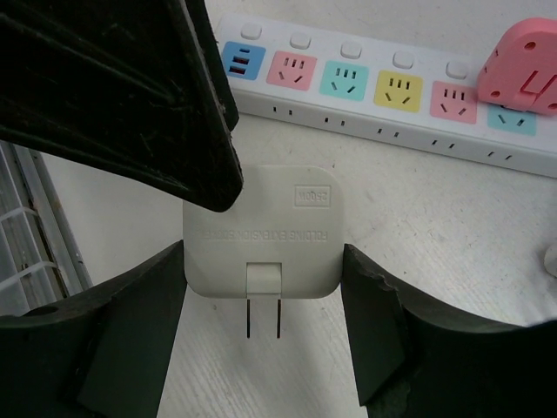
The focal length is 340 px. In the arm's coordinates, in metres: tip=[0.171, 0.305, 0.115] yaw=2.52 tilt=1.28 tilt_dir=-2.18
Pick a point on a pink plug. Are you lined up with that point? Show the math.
Pink plug: pixel (517, 78)
Going straight down, the gripper lands at: (264, 252)
Error right in the picture: about 0.165 m
Error up in the picture: about 0.130 m
Picture right, in the arm's axes = (cos(yaw), sin(yaw)) = (cos(2.52), sin(2.52)) = (-0.813, 0.582)
Picture up, in the arm's axes = (-sin(yaw), cos(yaw)) = (-0.582, -0.813)
Move = error right * picture right + error up * picture up = 0.165 * (-0.813, 0.582) + 0.130 * (-0.582, -0.813) = (-0.210, -0.010) m
Goal = tip + move = (0.171, 0.305) + (-0.210, -0.010) = (-0.039, 0.295) m
Length of the move = sqrt((-0.210)^2 + (-0.010)^2) = 0.210 m
Lined up (within 0.02 m)? 0.210 >= 0.02, so no
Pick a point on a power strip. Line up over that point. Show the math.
Power strip: pixel (364, 87)
Going straight down, the gripper lands at: (264, 252)
Error right in the picture: about 0.068 m
Error up in the picture: about 0.149 m
Picture right, in the arm's axes = (cos(yaw), sin(yaw)) = (cos(2.52), sin(2.52)) = (-0.813, 0.582)
Picture up, in the arm's axes = (-sin(yaw), cos(yaw)) = (-0.582, -0.813)
Move = error right * picture right + error up * picture up = 0.068 * (-0.813, 0.582) + 0.149 * (-0.582, -0.813) = (-0.142, -0.082) m
Goal = tip + move = (0.171, 0.305) + (-0.142, -0.082) = (0.029, 0.223) m
Length of the move = sqrt((-0.142)^2 + (-0.082)^2) = 0.164 m
Lined up before the move (within 0.02 m)? 0.164 >= 0.02, so no
